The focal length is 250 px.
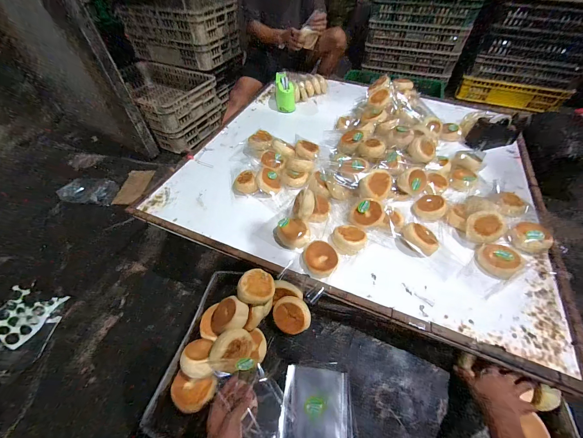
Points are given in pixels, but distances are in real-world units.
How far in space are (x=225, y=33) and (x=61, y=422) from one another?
1984mm

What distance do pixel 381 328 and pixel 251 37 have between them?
1884mm

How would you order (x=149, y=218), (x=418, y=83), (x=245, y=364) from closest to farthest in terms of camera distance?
(x=245, y=364), (x=149, y=218), (x=418, y=83)

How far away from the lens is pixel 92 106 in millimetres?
1186

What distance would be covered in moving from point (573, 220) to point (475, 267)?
1117 mm

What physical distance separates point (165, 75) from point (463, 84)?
2.289 meters

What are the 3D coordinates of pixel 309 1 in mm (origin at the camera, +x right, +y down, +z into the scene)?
(116, -1414, 1625)

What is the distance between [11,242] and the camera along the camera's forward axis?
1.087 meters

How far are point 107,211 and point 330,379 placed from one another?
1.257 m

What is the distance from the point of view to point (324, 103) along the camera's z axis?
1.336m

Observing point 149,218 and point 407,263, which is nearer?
point 407,263

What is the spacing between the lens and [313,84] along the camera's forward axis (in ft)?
4.365

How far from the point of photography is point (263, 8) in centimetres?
162.9

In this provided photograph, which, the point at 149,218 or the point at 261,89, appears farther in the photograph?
the point at 261,89

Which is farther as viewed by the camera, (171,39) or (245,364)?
(171,39)

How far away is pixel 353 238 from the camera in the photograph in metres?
0.703

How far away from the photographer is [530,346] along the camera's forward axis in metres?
0.543

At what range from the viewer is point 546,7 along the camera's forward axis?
1592 millimetres

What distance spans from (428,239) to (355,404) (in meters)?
0.445

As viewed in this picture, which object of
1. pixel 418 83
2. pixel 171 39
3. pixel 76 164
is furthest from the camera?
pixel 418 83

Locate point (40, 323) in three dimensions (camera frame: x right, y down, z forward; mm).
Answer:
(-843, 352, 839)

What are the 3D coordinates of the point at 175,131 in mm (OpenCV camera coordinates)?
(-646, -490, 1392)

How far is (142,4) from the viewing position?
1.385 metres
